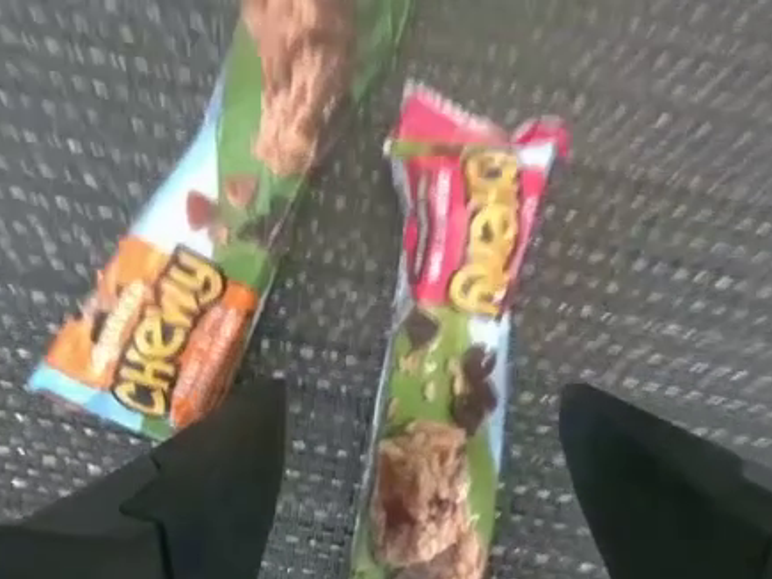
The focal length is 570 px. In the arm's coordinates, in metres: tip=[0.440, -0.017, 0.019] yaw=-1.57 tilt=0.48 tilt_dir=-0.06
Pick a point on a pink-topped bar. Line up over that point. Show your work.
Pink-topped bar: pixel (446, 427)
Where the gripper would land: (429, 416)
Gap right in the image: about 0.002 m
Gap up in the image: about -0.002 m
Image right, in the arm's axes = (cos(yaw), sin(yaw)) = (cos(-1.57), sin(-1.57)) = (0.001, -1.000)
Image up, in the arm's axes = (-sin(yaw), cos(yaw)) = (1.000, 0.001)
Move = gap right * image right + gap up * image up = 0.002 * (0.001, -1.000) + (-0.002) * (1.000, 0.001) = (-0.002, -0.002) m
Target = tip + move = (0.440, -0.017) + (-0.002, -0.002) = (0.438, -0.019) m
Length of the move = sqrt((-0.002)^2 + (-0.002)^2) = 0.003 m
Lined up before the move (within 0.02 m)? 0.003 < 0.02, so yes
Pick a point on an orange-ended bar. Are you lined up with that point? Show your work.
Orange-ended bar: pixel (189, 302)
Where the gripper would land: (429, 416)
Gap right in the image: about -0.047 m
Gap up in the image: about 0.021 m
Image right, in the arm's axes = (cos(yaw), sin(yaw)) = (cos(-1.57), sin(-1.57)) = (0.001, -1.000)
Image up, in the arm's axes = (-sin(yaw), cos(yaw)) = (1.000, 0.001)
Move = gap right * image right + gap up * image up = -0.047 * (0.001, -1.000) + 0.021 * (1.000, 0.001) = (0.021, 0.047) m
Target = tip + move = (0.440, -0.017) + (0.021, 0.047) = (0.461, 0.030) m
Length of the move = sqrt(0.021^2 + 0.047^2) = 0.051 m
Lined up (within 0.02 m)? 0.051 >= 0.02, so no
